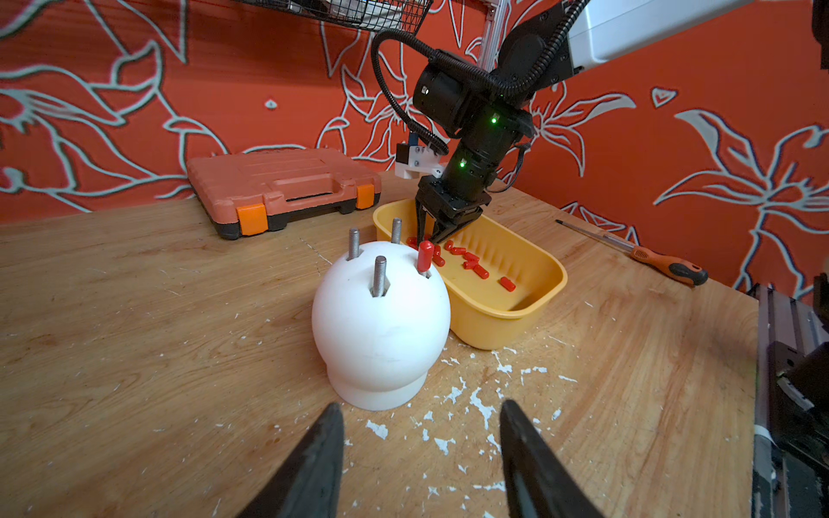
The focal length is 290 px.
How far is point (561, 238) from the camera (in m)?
0.568
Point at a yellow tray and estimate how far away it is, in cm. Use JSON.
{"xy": [493, 314], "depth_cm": 26.9}
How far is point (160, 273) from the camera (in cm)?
33.7
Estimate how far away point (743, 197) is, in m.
0.543
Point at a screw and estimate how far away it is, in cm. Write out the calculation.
Position in the image: (381, 260)
Edge pixels: (377, 296), (381, 256)
Span in the image = √((381 - 377)² + (296 - 256)²) = 40 px
True span ≈ 2.8 cm
Depth = focal length × true span / span in the image = 290 × 2.8 / 40 = 20.3 cm
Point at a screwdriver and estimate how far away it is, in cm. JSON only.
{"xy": [675, 266], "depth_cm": 49.7}
